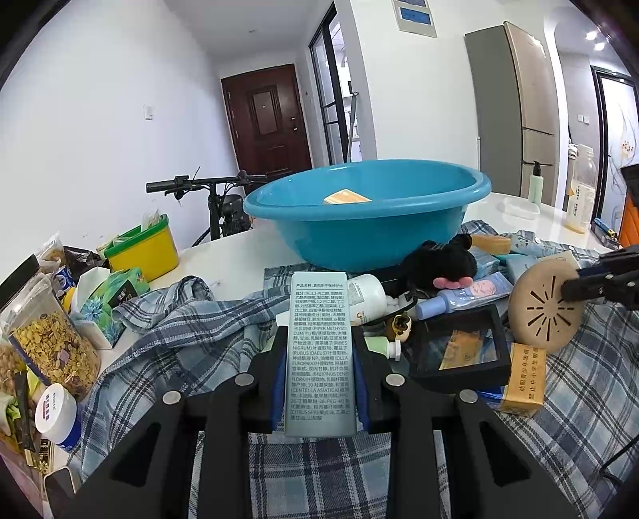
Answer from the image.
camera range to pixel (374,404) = 7.1 centimetres.
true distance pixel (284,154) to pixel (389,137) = 278.9 centimetres.
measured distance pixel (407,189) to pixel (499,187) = 167.5 centimetres.
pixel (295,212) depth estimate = 20.9 centimetres.
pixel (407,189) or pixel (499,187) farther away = Pixel (499,187).
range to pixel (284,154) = 376.4 centimetres.
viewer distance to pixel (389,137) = 140.3 centimetres.
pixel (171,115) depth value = 116.3 centimetres.
